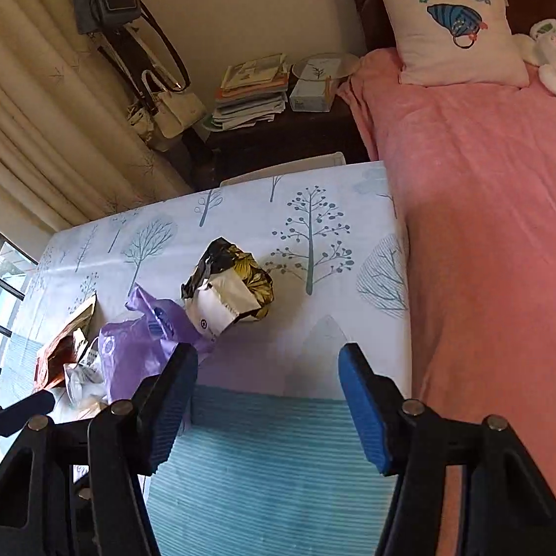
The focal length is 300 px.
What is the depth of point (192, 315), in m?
0.235
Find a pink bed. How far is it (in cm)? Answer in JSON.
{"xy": [524, 253], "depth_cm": 30.6}
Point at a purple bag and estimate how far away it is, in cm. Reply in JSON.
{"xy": [134, 351], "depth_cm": 22.2}
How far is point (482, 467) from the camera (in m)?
0.049
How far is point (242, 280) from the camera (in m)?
0.238
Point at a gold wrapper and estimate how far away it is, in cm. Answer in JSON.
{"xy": [228, 292], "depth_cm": 23.3}
